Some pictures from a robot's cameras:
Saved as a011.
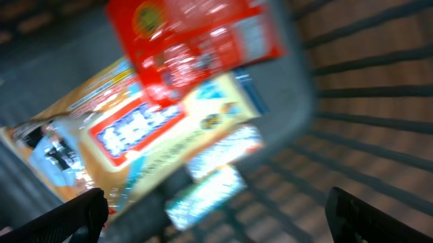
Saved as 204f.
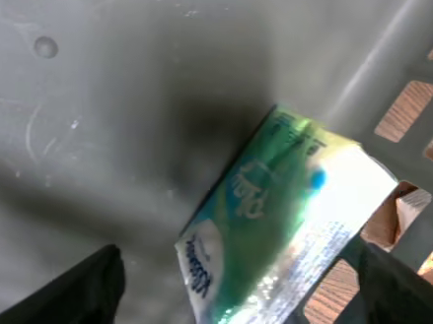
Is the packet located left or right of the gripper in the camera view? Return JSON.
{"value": "right"}

